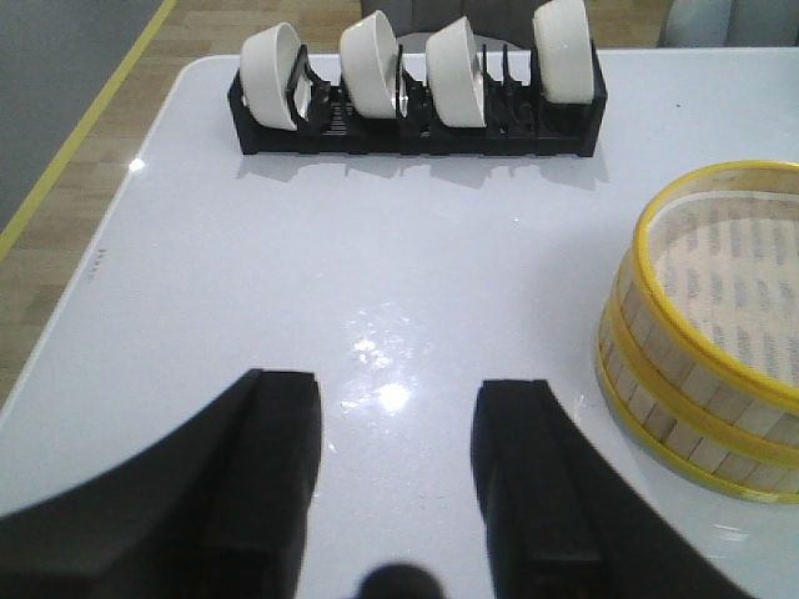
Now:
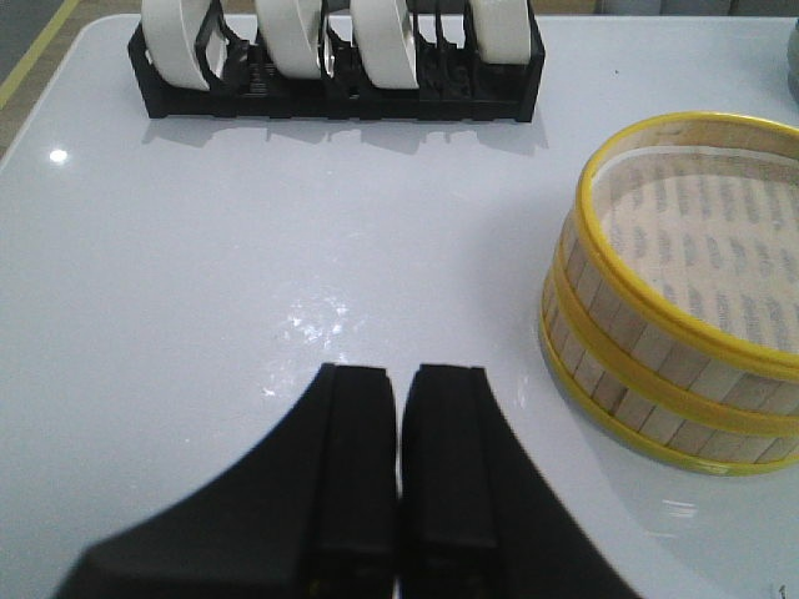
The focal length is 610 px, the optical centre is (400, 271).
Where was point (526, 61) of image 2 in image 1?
[589, 101]
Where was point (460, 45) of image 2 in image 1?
[525, 82]
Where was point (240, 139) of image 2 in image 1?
[321, 173]
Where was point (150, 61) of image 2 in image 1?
[245, 105]
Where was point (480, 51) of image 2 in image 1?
[544, 93]
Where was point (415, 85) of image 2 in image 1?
[482, 124]
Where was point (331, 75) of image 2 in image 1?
[404, 114]
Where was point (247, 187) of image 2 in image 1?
[328, 219]
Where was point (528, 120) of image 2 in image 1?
[590, 155]
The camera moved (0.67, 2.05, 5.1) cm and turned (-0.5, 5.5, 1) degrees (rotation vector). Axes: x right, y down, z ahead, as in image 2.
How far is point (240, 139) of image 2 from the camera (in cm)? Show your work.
Match in image 1: (321, 173)
Lens distortion: small
With the camera's turn undone = (321, 173) rotated by (0.5, -5.5, -1) degrees = (259, 168)
Disparity in y = 168 - 139 = 29 px
Pixels from centre = 168 - 271 = -103 px
Depth = (focal length * move down - pixels from centre * move ahead) / disparity = (610 * 2.05 - (-103) * 5.1) / 29 = (1250.5 - (-525.3)) / 29 = 1775.8 / 29 = 61.2 cm
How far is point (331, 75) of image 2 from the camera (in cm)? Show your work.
Match in image 1: (404, 114)
Lens distortion: small
With the camera's turn undone = (404, 114) rotated by (0.5, -5.5, -1) degrees = (342, 108)
Disparity in y = 108 - 75 = 33 px
Pixels from centre = 108 - 271 = -163 px
Depth = (focal length * move down - pixels from centre * move ahead) / disparity = (610 * 2.05 - (-163) * 5.1) / 33 = (1250.5 - (-831.3)) / 33 = 2081.8 / 33 = 63.1 cm
